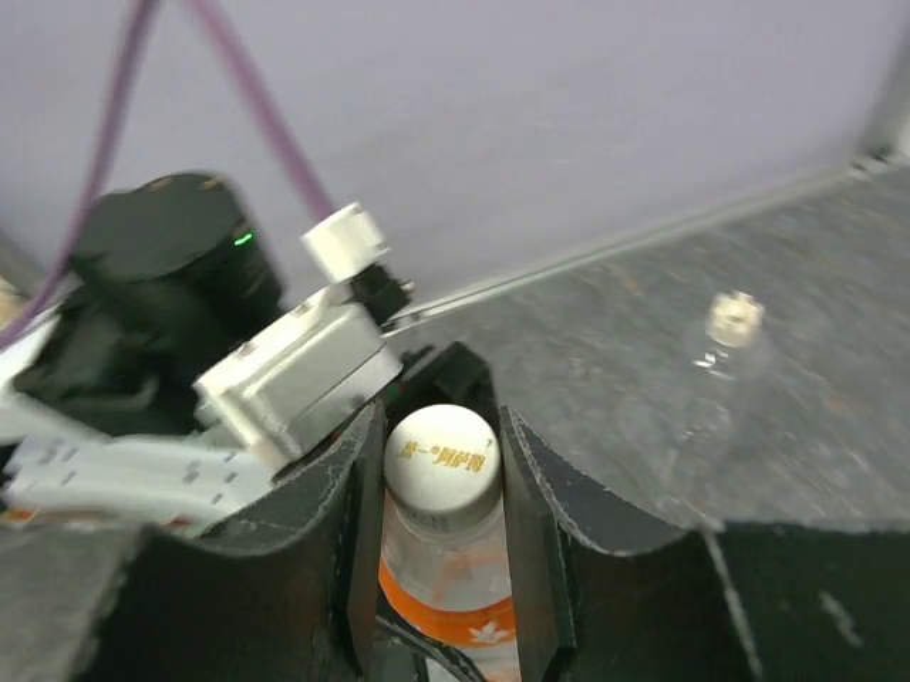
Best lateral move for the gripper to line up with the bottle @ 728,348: right.
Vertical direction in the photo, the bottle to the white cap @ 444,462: down.
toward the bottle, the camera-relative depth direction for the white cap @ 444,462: farther
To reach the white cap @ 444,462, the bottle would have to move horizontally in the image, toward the left.
